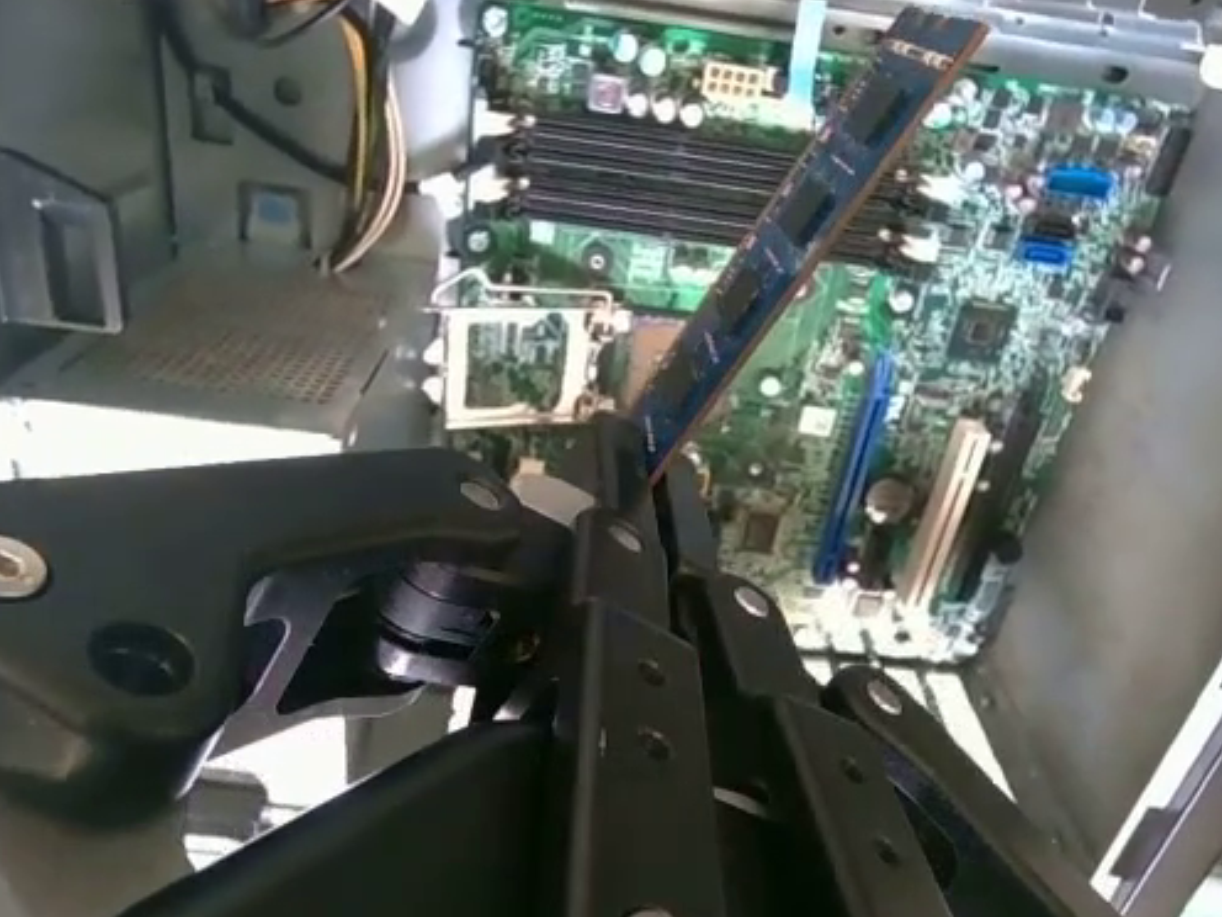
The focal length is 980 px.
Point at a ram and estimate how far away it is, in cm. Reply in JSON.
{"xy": [797, 225], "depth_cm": 13.8}
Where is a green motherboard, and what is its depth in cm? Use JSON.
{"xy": [996, 338], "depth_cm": 36.8}
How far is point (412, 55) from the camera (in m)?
0.331
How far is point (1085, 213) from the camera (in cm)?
34.4
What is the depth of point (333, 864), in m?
0.066
